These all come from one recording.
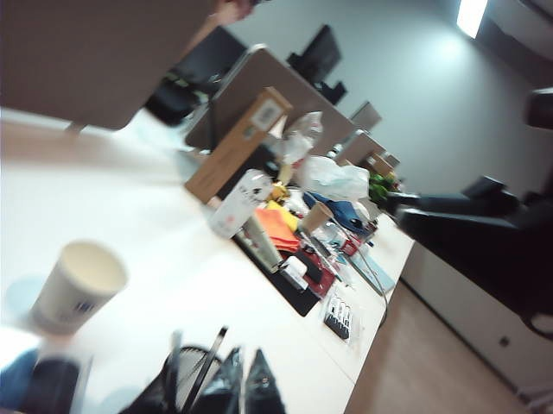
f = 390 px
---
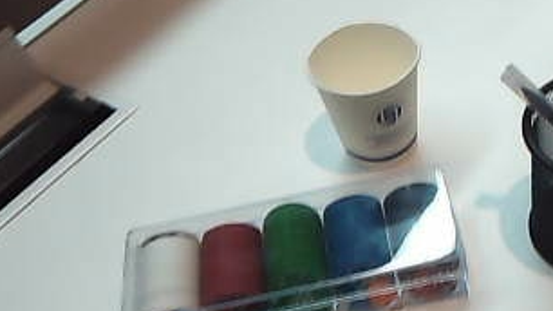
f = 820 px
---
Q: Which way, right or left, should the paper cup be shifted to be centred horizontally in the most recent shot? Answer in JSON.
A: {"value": "left"}
